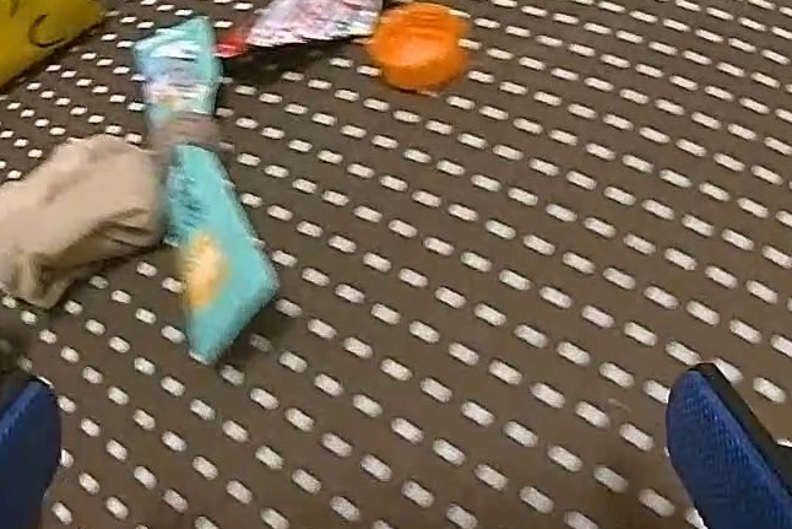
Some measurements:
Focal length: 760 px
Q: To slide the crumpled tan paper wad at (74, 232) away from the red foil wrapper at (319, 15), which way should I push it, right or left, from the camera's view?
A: Left.
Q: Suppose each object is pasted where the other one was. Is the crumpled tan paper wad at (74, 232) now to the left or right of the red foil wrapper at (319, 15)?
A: Right.
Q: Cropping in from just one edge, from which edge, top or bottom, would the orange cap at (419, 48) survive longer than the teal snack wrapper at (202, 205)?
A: Bottom.
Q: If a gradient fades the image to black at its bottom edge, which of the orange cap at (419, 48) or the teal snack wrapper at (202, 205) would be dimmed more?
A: The teal snack wrapper.
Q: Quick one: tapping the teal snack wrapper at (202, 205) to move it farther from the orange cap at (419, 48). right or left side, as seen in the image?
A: Right.
